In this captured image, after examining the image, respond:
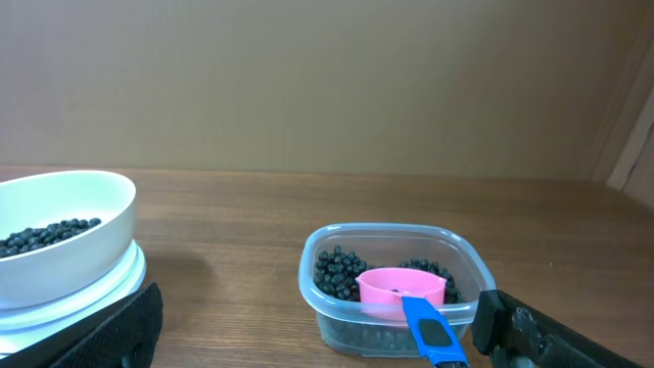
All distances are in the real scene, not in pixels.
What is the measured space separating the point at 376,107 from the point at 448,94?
124 mm

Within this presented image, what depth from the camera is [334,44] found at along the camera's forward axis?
53.8cm

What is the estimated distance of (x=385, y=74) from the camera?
21.93 inches

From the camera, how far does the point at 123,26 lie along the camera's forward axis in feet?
1.742

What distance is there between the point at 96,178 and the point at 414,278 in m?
0.357

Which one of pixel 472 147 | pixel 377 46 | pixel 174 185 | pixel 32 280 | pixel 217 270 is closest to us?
pixel 32 280

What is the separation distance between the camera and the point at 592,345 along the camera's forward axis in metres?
0.064

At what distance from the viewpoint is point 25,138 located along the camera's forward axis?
61.8 cm

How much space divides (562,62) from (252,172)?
1.861ft

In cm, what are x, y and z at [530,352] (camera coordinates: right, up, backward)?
(4.7, -3.8, -7.4)

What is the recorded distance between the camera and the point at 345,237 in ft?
1.100

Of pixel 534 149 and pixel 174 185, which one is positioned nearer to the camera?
pixel 174 185

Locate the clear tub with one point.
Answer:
(338, 319)

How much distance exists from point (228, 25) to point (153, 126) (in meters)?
0.230

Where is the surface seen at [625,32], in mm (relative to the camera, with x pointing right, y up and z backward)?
(480, 240, -522)

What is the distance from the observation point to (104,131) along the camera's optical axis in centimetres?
60.9

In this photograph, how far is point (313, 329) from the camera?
311mm

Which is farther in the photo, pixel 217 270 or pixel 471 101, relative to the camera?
pixel 471 101
